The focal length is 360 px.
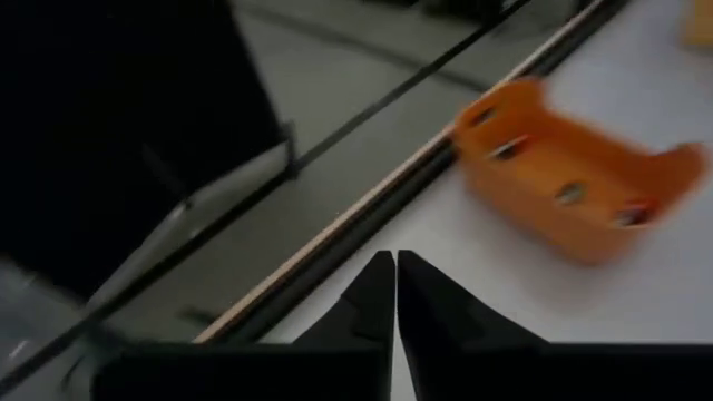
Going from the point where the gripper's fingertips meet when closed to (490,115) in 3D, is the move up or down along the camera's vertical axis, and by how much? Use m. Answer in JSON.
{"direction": "up", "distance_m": 0.097}

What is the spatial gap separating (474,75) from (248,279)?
1504mm

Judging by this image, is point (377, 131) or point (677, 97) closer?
point (677, 97)

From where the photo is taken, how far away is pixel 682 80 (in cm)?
36.2

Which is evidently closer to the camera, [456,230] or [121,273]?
[456,230]

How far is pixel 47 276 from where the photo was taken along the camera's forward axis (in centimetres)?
118.5

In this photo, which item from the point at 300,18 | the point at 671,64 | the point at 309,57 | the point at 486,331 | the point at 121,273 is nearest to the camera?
the point at 486,331

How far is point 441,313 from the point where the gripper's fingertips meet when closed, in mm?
43

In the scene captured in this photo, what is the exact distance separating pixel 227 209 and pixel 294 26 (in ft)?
5.678

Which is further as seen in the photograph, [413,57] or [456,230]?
[413,57]

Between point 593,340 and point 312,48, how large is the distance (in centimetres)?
248.1

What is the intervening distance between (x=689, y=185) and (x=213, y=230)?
152.7 cm

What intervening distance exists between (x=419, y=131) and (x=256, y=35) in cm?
172.8

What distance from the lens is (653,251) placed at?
0.256 m

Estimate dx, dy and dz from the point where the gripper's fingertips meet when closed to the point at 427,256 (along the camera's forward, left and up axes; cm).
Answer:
(17.6, -4.4, -2.3)

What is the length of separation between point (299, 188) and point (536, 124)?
4.362 feet

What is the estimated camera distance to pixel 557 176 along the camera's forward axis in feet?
1.012

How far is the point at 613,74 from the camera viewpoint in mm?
387

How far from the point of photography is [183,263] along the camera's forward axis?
1.425 metres

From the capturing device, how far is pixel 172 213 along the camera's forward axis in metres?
1.592

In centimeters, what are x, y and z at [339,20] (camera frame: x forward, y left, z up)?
(259.6, 14.2, 132.5)

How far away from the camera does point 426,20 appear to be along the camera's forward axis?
93.03 inches

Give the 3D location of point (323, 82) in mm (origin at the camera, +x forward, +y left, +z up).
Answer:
(2098, 205, 704)

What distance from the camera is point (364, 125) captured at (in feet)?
5.867

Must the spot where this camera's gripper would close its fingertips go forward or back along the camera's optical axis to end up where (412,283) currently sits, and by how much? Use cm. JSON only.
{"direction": "back", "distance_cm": 2.7}

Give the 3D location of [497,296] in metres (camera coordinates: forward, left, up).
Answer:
(0.254, -0.098, -0.066)

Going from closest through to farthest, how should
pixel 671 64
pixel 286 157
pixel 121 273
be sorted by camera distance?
pixel 671 64, pixel 121 273, pixel 286 157
